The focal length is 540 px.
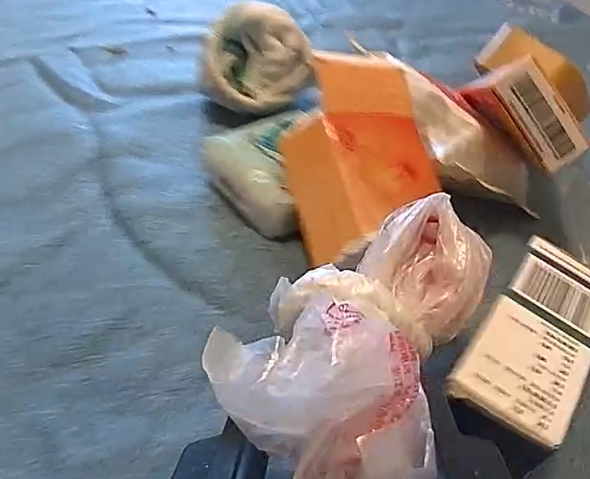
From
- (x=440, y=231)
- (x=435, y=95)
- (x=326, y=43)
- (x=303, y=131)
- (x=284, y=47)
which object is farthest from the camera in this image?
(x=326, y=43)

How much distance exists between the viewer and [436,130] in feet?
0.729

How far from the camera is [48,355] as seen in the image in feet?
0.535

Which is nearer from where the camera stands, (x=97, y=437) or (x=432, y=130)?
(x=97, y=437)

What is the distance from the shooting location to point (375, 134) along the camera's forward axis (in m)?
0.204

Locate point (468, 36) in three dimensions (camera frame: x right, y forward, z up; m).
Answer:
(0.149, 0.427, 0.180)

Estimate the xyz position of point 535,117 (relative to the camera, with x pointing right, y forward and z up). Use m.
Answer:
(0.095, 0.194, 0.050)

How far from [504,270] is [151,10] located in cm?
35.5

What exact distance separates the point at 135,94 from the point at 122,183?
3.48 inches

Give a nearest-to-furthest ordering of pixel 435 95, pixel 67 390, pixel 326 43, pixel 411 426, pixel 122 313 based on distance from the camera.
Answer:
pixel 411 426 < pixel 67 390 < pixel 122 313 < pixel 435 95 < pixel 326 43

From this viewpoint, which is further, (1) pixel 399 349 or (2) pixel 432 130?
(2) pixel 432 130

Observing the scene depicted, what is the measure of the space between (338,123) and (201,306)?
85mm

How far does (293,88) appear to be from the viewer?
26.7 cm

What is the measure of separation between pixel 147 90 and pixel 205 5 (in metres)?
0.166

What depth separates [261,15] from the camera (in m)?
0.259

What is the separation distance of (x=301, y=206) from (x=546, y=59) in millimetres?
167

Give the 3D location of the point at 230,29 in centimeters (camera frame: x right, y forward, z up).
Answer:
(-3.5, 26.7, 11.1)

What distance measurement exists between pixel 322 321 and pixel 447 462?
3.5cm

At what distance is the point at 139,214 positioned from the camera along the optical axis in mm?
220

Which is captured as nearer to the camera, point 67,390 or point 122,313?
point 67,390

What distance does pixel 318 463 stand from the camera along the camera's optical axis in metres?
0.088

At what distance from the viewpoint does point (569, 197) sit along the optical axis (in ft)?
0.844

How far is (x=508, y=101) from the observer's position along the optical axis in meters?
0.195
